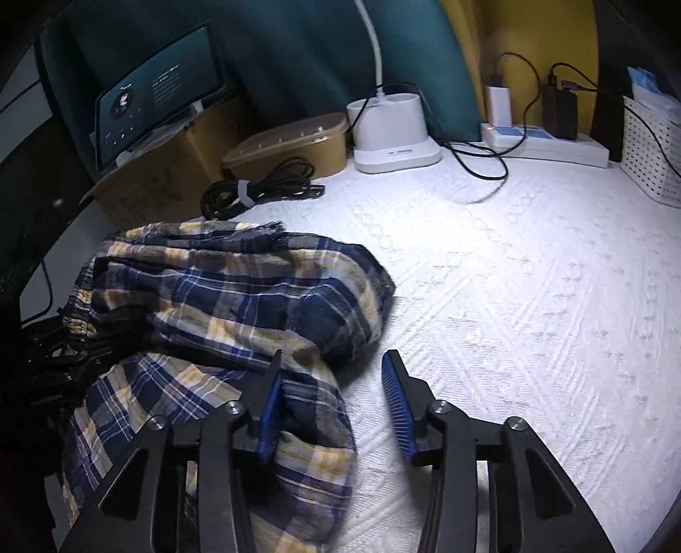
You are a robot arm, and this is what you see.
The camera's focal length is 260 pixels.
[INFO] the spot at pixel <461, 297> camera range: 5.5 inches
[INFO] Distance (the spot at pixel <489, 377>, the spot at pixel <292, 409>): 3.6 inches
[INFO] depth at the spot at pixel <489, 377>: 4.2 inches
